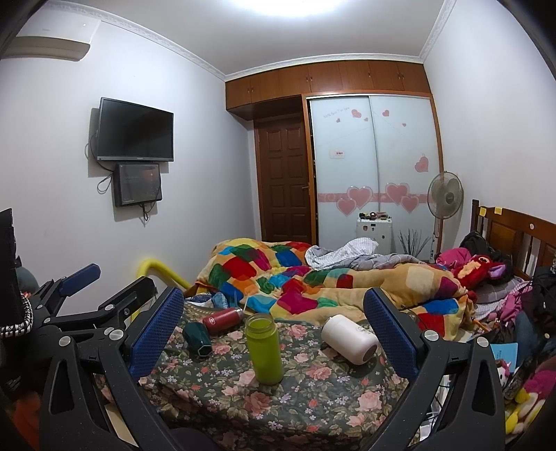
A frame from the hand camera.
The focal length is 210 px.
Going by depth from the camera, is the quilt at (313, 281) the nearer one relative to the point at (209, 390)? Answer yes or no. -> No
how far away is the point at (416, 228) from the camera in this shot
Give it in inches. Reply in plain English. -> Looking through the camera, the point at (416, 228) is about 78.2 in away.
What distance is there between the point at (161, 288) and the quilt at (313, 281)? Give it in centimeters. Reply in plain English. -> Taking depth into account, the point at (161, 288) and the quilt at (313, 281) are 126.1 cm apart.
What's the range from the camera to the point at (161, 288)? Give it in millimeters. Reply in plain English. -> The estimated depth of the point at (161, 288) from the camera is 1574 mm.
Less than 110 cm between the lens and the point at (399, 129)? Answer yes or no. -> No
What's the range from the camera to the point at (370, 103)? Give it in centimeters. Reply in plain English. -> The point at (370, 103) has a depth from the camera of 190.2 cm.
